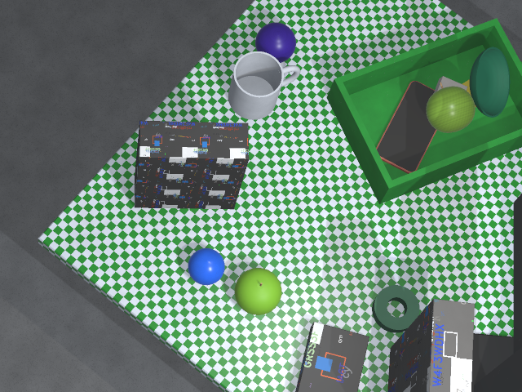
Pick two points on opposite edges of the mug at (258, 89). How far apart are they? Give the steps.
Real span ≈ 11.0 cm
Opposite edges: (246, 118), (273, 56)
Apparent span = √((273 - 246)² + (118 - 56)²) = 68 px
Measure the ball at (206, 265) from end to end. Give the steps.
Real span ≈ 5.4 cm
Opposite edges: (206, 248), (206, 284)
Apparent span = 284 - 248 = 36 px
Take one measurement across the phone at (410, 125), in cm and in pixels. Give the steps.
Real span ≈ 7.3 cm
Opposite edges: (393, 117), (432, 137)
Apparent span = √((432 - 393)² + (137 - 117)²) = 44 px
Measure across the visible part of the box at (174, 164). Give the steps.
Real span ≈ 16.0 cm
Opposite edges: (135, 164), (246, 165)
Apparent span = √((246 - 135)² + (165 - 164)²) = 111 px
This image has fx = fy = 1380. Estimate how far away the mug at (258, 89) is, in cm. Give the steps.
Distance from the camera = focal length × real span / apparent span = 1380 × 11.0 / 68 = 223.2 cm
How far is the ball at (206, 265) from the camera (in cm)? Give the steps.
Distance from the camera = focal length × real span / apparent span = 1380 × 5.4 / 36 = 207.0 cm
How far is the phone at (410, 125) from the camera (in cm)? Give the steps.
Distance from the camera = focal length × real span / apparent span = 1380 × 7.3 / 44 = 229.0 cm
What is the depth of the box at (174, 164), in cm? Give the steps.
Distance from the camera = focal length × real span / apparent span = 1380 × 16.0 / 111 = 198.9 cm
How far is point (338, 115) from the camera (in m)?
2.234
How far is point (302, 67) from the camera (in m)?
2.273
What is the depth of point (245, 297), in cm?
206.9
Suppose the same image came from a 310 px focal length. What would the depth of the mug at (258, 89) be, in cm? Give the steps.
Distance from the camera = focal length × real span / apparent span = 310 × 11.0 / 68 = 50.1 cm
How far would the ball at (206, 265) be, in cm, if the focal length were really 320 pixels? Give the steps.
Distance from the camera = focal length × real span / apparent span = 320 × 5.4 / 36 = 48.0 cm
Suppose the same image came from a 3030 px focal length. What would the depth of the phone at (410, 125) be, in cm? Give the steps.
Distance from the camera = focal length × real span / apparent span = 3030 × 7.3 / 44 = 502.7 cm
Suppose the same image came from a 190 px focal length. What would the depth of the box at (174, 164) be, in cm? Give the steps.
Distance from the camera = focal length × real span / apparent span = 190 × 16.0 / 111 = 27.4 cm
